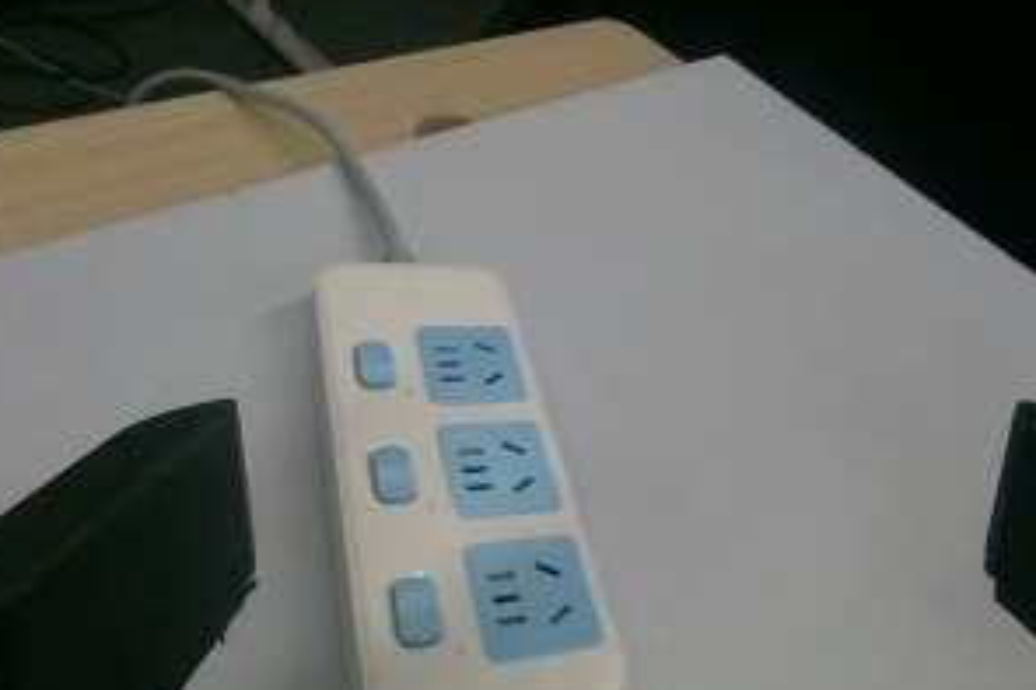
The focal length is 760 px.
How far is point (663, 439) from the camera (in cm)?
30.3
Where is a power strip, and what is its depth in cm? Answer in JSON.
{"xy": [484, 646], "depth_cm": 19.9}
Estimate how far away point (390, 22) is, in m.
1.684
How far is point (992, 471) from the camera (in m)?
0.348
